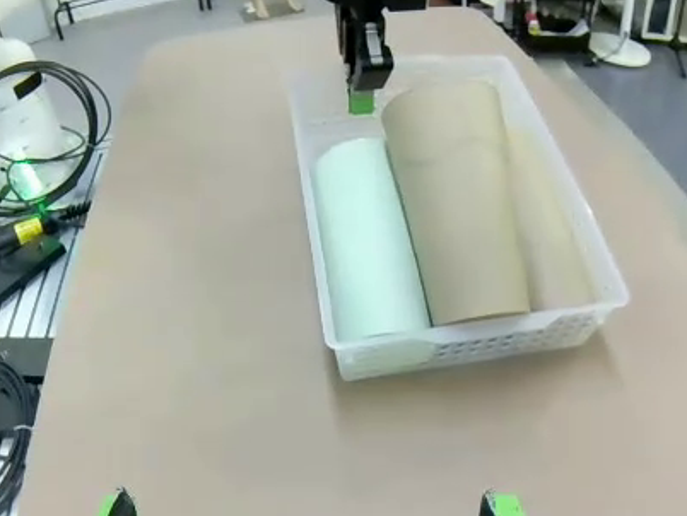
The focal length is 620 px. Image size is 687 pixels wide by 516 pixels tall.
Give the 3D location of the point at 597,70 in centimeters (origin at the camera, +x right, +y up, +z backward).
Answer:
(122.8, 92.8, -275.6)

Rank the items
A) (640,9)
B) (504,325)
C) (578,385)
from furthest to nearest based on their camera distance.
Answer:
(640,9), (578,385), (504,325)

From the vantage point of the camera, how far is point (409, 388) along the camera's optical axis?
1.433 feet

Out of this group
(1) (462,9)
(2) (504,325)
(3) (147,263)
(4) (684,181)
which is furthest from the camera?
(4) (684,181)

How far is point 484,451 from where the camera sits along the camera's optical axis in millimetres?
393

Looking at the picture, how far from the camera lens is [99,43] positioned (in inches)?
136.39

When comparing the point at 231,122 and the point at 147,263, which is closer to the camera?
the point at 147,263

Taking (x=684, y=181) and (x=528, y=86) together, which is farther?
(x=684, y=181)

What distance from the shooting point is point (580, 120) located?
2.374 ft

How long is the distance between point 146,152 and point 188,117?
0.093 metres

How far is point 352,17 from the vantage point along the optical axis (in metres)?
0.476

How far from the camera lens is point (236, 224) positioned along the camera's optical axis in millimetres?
596

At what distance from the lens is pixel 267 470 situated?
39.1 centimetres

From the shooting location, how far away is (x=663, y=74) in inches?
109.02

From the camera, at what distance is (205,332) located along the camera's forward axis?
491mm

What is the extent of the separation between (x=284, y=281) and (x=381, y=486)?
211 millimetres

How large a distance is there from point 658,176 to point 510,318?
6.718 feet

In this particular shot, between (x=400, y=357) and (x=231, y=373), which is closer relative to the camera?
(x=400, y=357)

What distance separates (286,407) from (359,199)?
0.157 m

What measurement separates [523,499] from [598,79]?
2758mm

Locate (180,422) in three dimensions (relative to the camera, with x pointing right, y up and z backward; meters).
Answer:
(-0.118, -0.118, -0.425)

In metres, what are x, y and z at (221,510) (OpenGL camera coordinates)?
(-0.078, -0.162, -0.370)

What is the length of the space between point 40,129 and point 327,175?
2.049 feet
